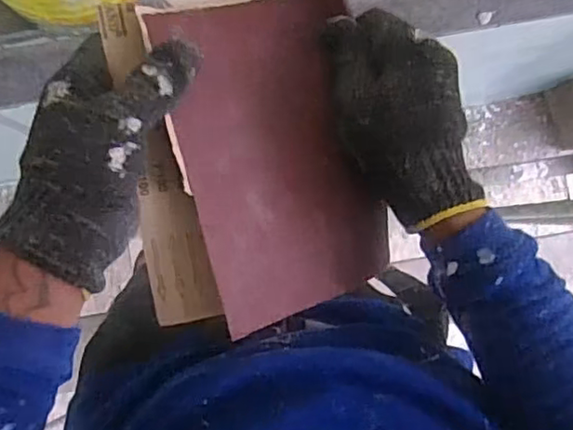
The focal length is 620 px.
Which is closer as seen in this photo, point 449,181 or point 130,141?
point 130,141

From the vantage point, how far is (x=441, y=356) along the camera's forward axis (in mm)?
426

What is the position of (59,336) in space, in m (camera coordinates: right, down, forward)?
(-0.119, 0.063, 0.328)

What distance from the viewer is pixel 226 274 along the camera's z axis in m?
0.37

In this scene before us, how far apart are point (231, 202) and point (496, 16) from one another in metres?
0.61

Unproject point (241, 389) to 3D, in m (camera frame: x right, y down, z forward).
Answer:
(-0.024, 0.092, 0.337)

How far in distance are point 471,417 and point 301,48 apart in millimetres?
245

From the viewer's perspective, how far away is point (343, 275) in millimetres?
408

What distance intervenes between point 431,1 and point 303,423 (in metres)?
0.65

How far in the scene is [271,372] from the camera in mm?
349

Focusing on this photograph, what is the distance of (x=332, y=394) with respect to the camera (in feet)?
1.13

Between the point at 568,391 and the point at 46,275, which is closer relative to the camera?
the point at 46,275

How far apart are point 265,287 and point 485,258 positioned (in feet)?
0.43

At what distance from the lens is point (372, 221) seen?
426 millimetres

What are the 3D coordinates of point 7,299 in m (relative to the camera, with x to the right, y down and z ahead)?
(-0.137, 0.041, 0.305)

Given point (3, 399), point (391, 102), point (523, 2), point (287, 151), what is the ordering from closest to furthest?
point (3, 399) < point (391, 102) < point (287, 151) < point (523, 2)

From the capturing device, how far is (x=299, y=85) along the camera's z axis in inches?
15.62

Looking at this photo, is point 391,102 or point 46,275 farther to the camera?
point 391,102

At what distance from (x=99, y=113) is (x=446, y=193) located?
0.20 m

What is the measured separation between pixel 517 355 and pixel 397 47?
0.631 feet

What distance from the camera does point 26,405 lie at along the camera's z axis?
0.32 metres

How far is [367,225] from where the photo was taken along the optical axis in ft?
1.39

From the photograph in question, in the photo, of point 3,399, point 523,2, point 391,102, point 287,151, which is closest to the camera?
point 3,399
